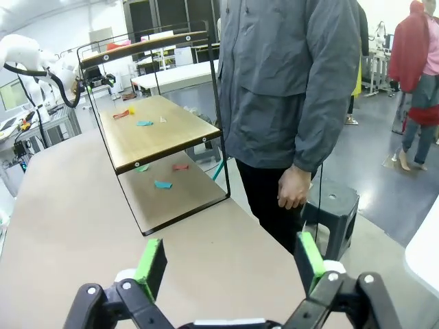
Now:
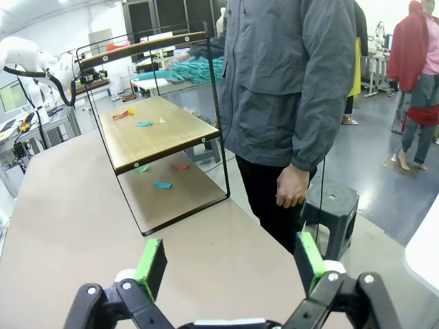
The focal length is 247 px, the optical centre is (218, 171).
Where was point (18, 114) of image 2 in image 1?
[19, 113]
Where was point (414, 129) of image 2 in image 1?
[415, 130]
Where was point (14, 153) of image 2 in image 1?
[15, 151]
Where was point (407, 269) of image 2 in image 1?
[407, 269]
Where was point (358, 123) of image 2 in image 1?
[358, 122]
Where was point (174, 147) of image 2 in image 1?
[174, 147]
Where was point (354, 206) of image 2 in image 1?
[354, 206]
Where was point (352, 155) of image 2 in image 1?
[352, 155]
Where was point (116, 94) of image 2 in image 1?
[116, 93]
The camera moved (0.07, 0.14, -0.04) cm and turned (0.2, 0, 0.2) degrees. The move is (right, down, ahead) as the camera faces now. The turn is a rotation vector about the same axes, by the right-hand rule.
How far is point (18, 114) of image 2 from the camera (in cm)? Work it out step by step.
In image 1: (19, 113)
Lens distortion: too large to triangulate
Depth: about 214.6 cm
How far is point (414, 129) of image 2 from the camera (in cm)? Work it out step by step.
In image 1: (415, 130)
Lens distortion: too large to triangulate
Depth: about 153.0 cm
